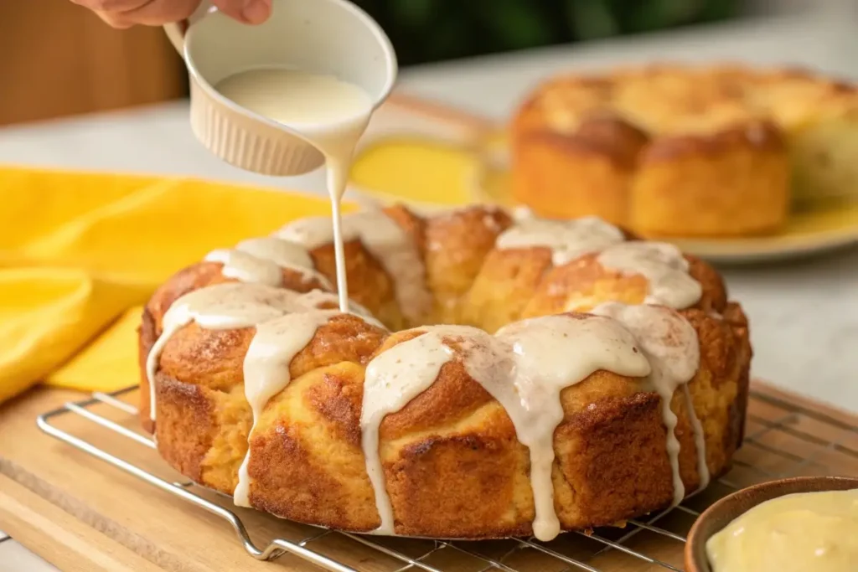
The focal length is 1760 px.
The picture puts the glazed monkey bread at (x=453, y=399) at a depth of 0.687 metres.
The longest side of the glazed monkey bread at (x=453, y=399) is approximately 0.245 metres.
